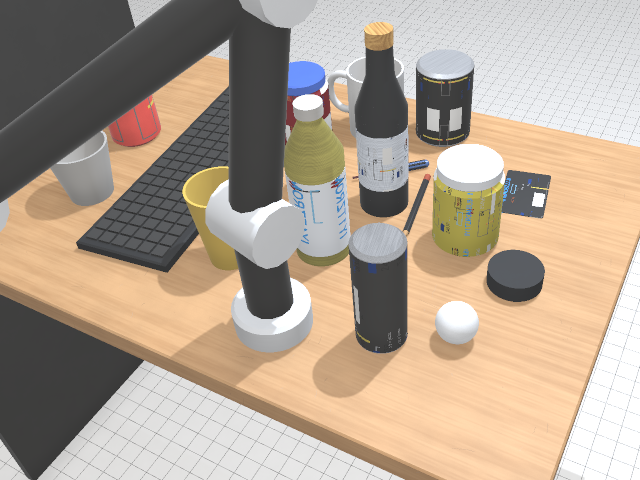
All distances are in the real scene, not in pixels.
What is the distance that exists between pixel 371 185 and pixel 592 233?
0.26 meters

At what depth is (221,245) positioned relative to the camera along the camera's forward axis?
787 millimetres

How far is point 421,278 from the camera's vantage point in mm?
783

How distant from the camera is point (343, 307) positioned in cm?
76.1

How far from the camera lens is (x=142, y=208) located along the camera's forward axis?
895 millimetres

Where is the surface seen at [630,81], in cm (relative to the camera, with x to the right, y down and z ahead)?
(100.0, -51.0, 228.4)

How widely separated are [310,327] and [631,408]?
94.5cm

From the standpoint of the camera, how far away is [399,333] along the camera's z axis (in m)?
0.69

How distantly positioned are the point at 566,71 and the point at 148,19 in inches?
82.16

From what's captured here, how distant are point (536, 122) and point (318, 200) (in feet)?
5.22

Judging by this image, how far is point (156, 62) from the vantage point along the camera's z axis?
0.55m

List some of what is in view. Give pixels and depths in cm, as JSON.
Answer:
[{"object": "pen", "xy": [416, 204], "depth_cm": 86.5}, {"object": "ball", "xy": [456, 322], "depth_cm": 68.3}]

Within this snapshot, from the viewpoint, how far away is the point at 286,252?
0.65 meters

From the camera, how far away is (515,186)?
886 millimetres

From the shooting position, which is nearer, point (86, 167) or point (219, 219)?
point (219, 219)

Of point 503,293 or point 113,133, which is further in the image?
point 113,133

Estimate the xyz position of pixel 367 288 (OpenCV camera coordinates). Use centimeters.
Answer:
(4.3, 4.4, 64.7)

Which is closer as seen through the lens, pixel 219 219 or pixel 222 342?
pixel 219 219
